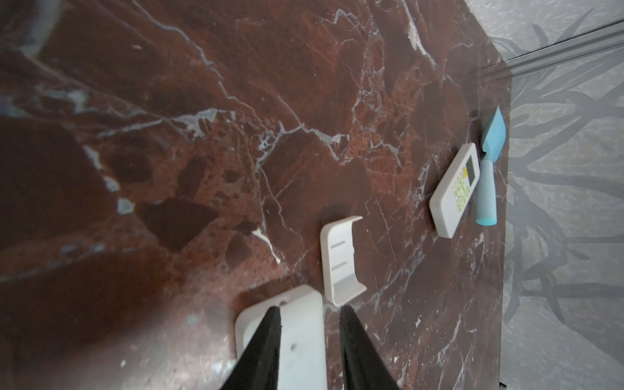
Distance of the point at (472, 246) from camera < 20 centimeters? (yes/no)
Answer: no
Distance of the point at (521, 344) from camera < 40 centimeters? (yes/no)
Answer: no
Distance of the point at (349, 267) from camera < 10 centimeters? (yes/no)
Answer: no
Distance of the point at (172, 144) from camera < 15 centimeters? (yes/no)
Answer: yes
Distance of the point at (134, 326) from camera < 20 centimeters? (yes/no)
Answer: yes
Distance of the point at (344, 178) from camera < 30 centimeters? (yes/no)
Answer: yes
